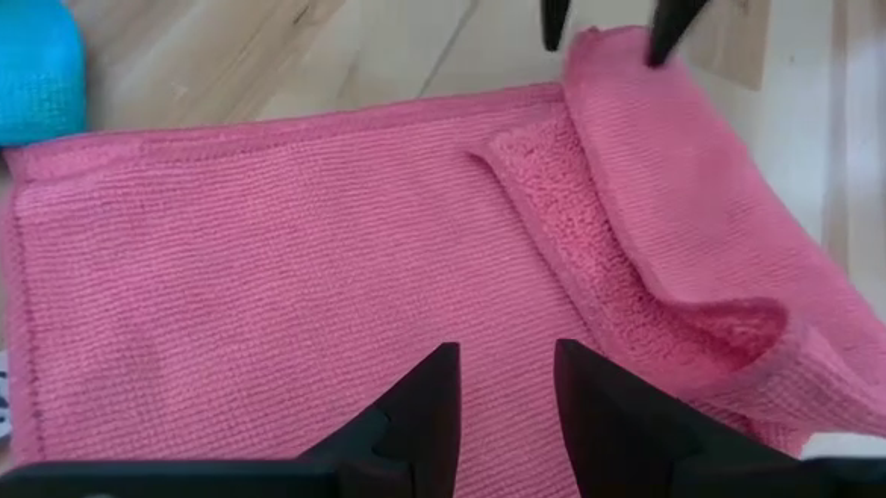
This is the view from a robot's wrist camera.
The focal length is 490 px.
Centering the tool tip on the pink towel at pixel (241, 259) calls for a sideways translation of seven centimetres to the left.
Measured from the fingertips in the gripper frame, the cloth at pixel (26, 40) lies fourteen centimetres to the left, seven centimetres up and seven centimetres forward.
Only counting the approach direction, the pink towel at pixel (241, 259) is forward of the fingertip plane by four centimetres.
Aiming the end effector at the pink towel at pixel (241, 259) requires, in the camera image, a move up.
